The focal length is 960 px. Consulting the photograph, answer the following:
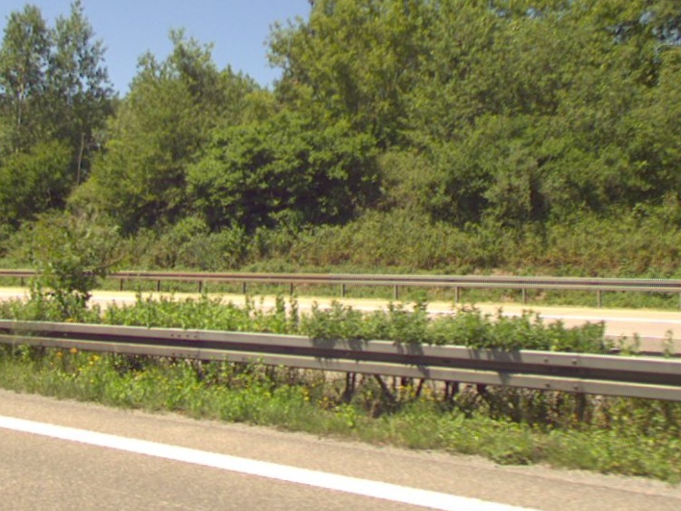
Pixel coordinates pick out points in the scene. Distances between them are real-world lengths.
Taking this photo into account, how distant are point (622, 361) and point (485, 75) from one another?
29.1m

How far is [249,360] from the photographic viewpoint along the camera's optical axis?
9.43 meters

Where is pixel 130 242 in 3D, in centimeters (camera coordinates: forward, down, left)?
(4216, -56, 943)

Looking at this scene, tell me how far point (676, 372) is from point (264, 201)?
103 ft

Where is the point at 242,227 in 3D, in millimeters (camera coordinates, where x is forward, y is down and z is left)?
(39605, -1129, 4090)

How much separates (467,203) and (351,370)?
25715 millimetres

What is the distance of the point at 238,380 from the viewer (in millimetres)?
9560

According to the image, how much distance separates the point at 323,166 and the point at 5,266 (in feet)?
59.8

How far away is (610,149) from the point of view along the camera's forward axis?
106 feet

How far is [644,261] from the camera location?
2995 centimetres

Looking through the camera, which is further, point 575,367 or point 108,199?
point 108,199

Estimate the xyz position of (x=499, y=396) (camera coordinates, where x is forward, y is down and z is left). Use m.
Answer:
(8.24, 1.12, -1.28)

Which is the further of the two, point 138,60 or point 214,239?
point 138,60

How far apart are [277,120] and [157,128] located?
5382 millimetres

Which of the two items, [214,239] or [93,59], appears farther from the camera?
[93,59]

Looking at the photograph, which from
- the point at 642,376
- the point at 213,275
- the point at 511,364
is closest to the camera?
the point at 642,376

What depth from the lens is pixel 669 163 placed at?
3043cm

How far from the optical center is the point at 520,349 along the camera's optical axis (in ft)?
26.5

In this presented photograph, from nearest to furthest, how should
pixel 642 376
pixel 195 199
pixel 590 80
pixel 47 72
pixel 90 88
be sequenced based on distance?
pixel 642 376
pixel 590 80
pixel 195 199
pixel 47 72
pixel 90 88

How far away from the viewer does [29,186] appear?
46.4m

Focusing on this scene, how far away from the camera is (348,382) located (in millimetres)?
9162

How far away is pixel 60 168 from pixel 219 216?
1315 cm

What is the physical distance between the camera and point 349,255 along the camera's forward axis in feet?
116
